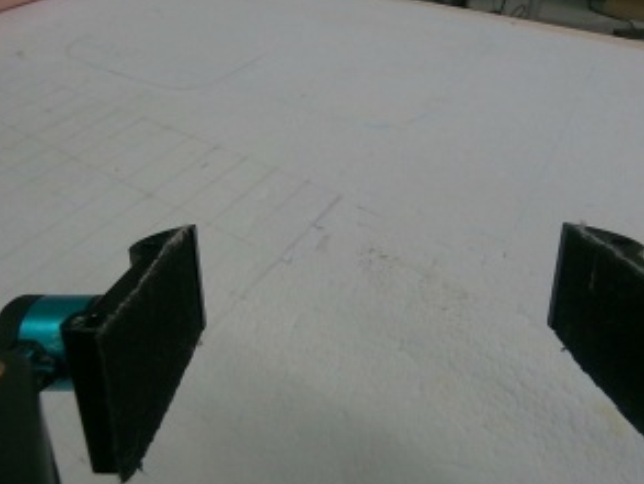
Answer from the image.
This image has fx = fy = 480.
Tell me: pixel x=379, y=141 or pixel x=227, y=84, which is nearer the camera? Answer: pixel x=379, y=141
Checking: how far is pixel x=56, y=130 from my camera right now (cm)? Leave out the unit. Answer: 27.1
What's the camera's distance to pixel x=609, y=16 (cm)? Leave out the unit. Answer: 208.2
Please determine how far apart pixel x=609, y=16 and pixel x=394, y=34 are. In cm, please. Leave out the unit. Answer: 227.2
